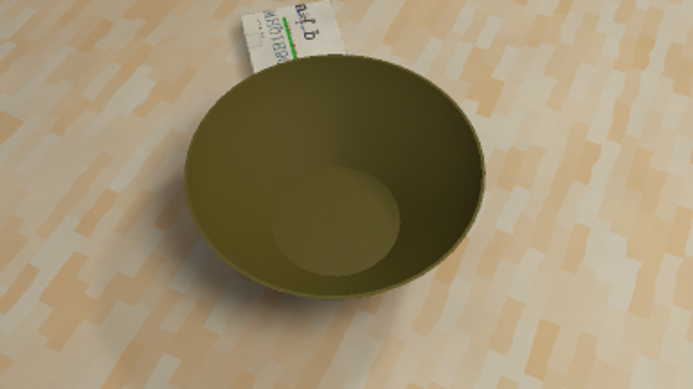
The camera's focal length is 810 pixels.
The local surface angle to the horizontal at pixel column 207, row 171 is 57°.
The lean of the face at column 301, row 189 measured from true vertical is 90°.
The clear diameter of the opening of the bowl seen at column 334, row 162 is 16.8 centimetres.
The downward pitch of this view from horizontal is 56°.
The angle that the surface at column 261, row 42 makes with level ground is 0°.
